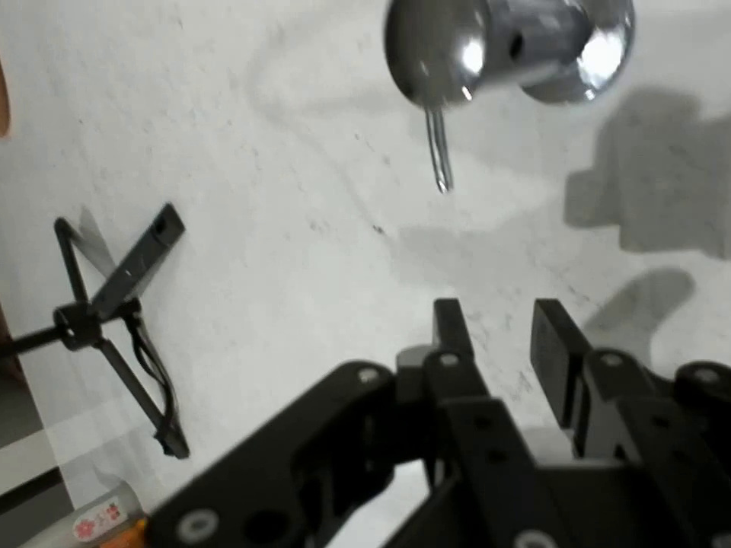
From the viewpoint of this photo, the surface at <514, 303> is 26cm away.
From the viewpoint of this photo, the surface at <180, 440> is 62cm away.
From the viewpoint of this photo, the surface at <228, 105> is 37cm away.
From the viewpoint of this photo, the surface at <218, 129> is 39cm away.
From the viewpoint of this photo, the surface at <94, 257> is 65cm away.
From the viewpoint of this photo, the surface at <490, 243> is 26cm away.
